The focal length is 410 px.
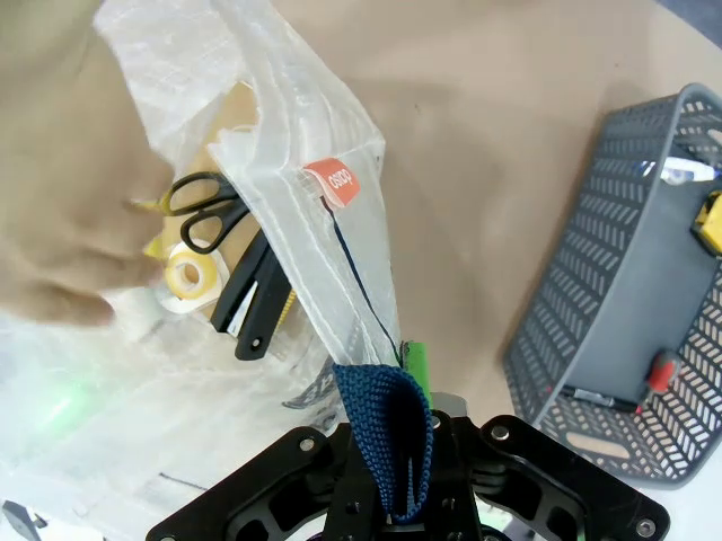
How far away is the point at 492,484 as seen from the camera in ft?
0.32

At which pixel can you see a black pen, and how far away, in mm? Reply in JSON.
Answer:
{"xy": [592, 397], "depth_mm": 358}

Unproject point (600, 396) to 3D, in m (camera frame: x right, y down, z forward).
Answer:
(0.238, 0.121, 0.359)

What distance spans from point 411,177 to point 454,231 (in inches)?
2.36

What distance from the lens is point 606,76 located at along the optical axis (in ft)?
1.00

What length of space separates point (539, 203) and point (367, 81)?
0.606 feet

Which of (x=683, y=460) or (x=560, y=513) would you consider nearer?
(x=560, y=513)

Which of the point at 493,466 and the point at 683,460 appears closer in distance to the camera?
the point at 493,466

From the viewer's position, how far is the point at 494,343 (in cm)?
37.2

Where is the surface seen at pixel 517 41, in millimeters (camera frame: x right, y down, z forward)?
(133, -210, 305)

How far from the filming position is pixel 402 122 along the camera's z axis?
1.085 feet

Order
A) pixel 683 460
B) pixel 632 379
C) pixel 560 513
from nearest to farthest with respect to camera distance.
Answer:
1. pixel 560 513
2. pixel 683 460
3. pixel 632 379

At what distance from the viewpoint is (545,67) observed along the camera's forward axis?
1.013 ft

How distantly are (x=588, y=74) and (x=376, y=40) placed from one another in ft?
0.64

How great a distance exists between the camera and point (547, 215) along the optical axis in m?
0.34

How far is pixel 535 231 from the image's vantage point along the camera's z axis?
345 mm

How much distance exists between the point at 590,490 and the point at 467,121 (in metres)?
0.31

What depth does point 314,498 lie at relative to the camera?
3.78 inches
